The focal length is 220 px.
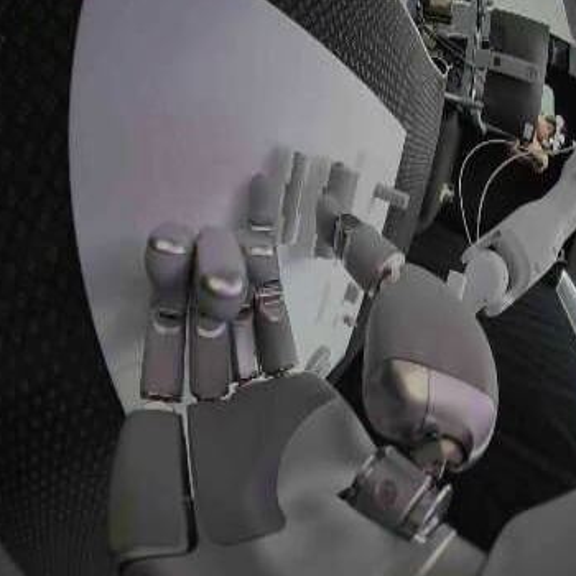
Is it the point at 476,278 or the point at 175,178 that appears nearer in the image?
the point at 175,178

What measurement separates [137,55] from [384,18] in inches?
9.78

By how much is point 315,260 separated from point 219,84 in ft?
0.520

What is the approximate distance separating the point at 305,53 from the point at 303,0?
0.101ft

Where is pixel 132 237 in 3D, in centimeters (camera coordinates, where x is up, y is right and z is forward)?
(1.7, -7.5, 9.0)

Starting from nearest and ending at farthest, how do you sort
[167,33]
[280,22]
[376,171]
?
[167,33], [280,22], [376,171]

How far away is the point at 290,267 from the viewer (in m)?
0.193

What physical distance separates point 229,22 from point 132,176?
7.8cm

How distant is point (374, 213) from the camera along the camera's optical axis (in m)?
0.285

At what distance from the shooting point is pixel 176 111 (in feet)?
0.263

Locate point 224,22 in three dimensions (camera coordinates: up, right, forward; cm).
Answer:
(10.3, -3.4, 7.3)

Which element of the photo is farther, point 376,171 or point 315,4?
point 376,171

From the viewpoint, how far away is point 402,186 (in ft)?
1.217

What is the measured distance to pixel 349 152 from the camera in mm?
189

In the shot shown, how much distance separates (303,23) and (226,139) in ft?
0.281

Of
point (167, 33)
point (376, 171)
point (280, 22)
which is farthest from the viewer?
point (376, 171)

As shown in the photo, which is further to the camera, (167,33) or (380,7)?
(380,7)

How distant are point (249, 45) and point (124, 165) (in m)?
0.082

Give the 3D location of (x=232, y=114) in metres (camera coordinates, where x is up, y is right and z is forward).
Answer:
(0.073, -0.031, 0.100)

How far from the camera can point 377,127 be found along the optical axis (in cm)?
21.3

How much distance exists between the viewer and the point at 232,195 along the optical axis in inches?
4.82

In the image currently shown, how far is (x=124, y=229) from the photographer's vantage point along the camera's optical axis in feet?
0.281

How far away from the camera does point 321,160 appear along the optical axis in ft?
0.543
